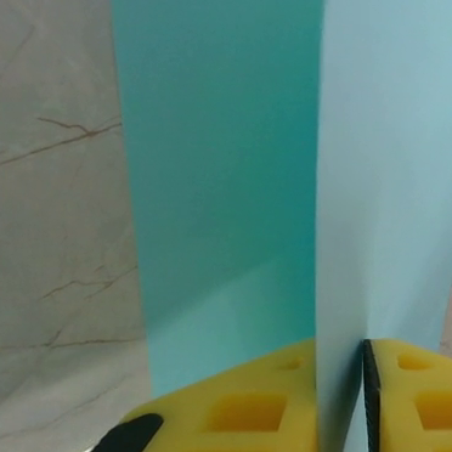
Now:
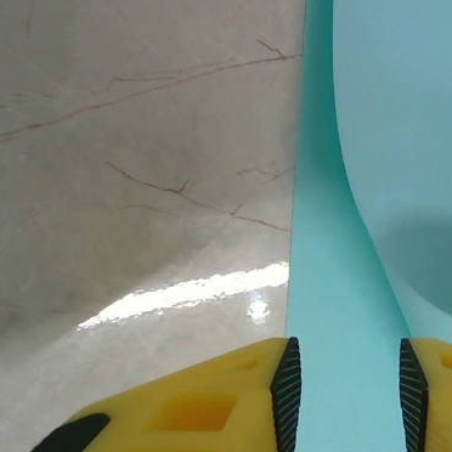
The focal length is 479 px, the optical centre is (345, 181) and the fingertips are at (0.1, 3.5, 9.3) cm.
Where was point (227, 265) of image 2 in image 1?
[53, 405]
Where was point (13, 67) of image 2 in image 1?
out of view
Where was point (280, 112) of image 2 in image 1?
[99, 205]
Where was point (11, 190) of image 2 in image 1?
out of view
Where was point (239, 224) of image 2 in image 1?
[63, 352]
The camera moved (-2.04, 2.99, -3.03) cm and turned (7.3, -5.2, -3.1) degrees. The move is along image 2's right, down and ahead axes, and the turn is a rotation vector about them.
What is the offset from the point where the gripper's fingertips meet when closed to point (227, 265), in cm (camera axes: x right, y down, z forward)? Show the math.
Match in image 1: (53, 405)
Lens distortion: small
Corrected for the turn = (53, 405) rotated by (-7.3, 5.2, 3.1) degrees = (79, 454)
Shift in y = 454 − 265 = 189 px
Pixels from centre = 454 − 181 = 273 px
Depth = (focal length × move down − pixels from centre × move ahead) ÷ shift = (479 × 2.99 − 273 × (-3.03)) ÷ 189 = (1432.21 − (-827.19)) ÷ 189 = 2259.4 ÷ 189 = 12.0 cm
Right of the camera = (x − centre x) × depth ÷ focal length = (227 − 345) × 12.0 ÷ 479 = -3.0 cm
Down from the camera = (y − centre y) × depth ÷ focal length = (265 − 181) × 12.0 ÷ 479 = 2.1 cm
From the fingertips = (right, down, depth) − fingertips = (-3.0, 2.1, 12.0) − (0.1, 3.5, 9.3) = (-3.1, -1.4, 2.7) cm
Between the fingers? no
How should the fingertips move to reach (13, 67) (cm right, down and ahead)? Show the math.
Match in image 1: out of view, so can't triangulate
Depth by eye ≈ 8.4 cm
Right of the camera = (x − centre x) × depth ÷ focal length = (13 − 345) × 8.4 ÷ 479 = -5.8 cm
Down from the camera = (y − centre y) × depth ÷ focal length = (67 − 181) × 8.4 ÷ 479 = -2.0 cm
From the fingertips = (right, down, depth) − fingertips = (-5.8, -2.0, 8.4) − (0.1, 3.5, 9.3) = (-5.9, -5.5, -0.9) cm
Between the fingers? no
